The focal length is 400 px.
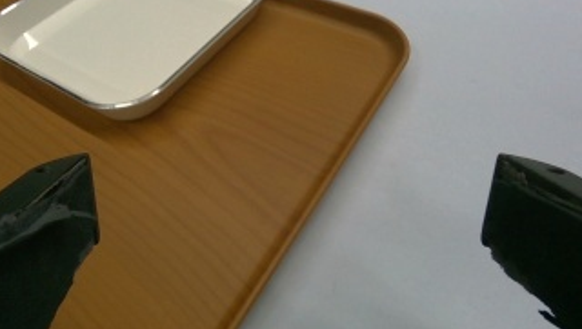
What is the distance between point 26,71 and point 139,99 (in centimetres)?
8.4

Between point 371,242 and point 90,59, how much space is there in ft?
0.677

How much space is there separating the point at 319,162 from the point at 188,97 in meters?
0.087

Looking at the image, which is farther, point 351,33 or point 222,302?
point 351,33

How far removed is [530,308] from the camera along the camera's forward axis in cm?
16.4

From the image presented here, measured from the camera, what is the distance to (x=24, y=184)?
6.8cm

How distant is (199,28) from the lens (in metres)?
0.259

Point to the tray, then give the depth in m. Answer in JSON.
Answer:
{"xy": [170, 226], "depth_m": 0.178}

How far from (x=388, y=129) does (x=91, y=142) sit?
15.9 centimetres

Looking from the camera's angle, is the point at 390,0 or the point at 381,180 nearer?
the point at 381,180

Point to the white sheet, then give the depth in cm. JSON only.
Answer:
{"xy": [459, 69], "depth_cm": 23.5}

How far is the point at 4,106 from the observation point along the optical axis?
0.223 meters

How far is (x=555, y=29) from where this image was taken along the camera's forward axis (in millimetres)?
258

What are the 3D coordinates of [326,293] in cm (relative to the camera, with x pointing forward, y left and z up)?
(16.5, -1.4, -5.2)

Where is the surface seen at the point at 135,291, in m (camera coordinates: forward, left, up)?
(0.162, 0.065, -0.053)

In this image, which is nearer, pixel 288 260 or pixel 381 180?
pixel 288 260

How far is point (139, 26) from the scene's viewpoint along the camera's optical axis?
0.860 feet

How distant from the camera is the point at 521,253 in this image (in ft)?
0.274

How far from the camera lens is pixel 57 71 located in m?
0.238
